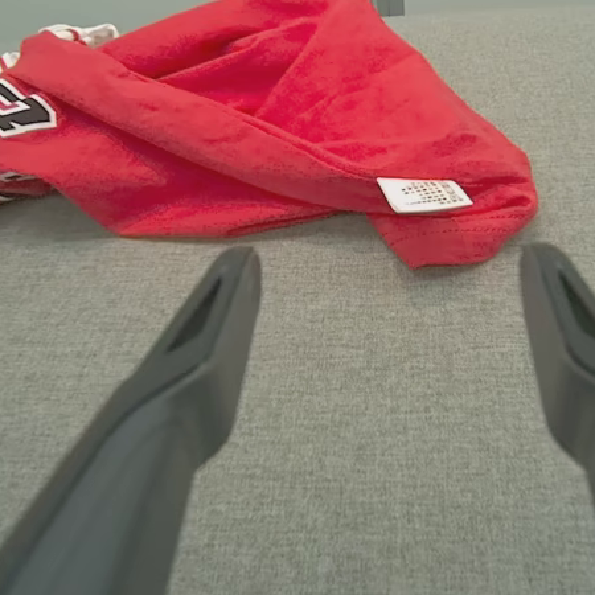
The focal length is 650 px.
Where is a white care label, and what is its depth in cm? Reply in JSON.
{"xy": [415, 196], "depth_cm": 23.4}
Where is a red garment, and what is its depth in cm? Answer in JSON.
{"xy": [222, 126], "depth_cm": 25.8}
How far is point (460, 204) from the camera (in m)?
0.233
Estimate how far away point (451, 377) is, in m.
0.216
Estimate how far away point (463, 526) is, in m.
0.183
